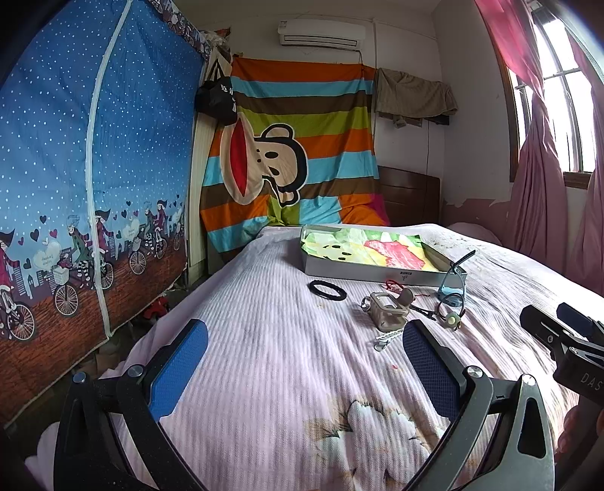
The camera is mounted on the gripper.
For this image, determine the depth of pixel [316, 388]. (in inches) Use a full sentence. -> The range from the camera to pixel [316, 388] is 6.4 inches.
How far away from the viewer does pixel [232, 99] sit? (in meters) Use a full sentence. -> The depth of pixel [232, 99] is 1.165 meters.
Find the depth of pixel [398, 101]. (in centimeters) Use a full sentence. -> The range from the camera to pixel [398, 101] is 155.4 centimeters.
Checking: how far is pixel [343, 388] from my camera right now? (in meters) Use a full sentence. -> Pixel [343, 388] has a depth from the camera of 0.167 meters.
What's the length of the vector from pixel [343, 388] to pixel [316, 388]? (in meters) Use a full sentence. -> Pixel [316, 388] lies at a distance from pixel [343, 388] of about 0.024 meters.
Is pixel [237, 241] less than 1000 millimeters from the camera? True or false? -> False
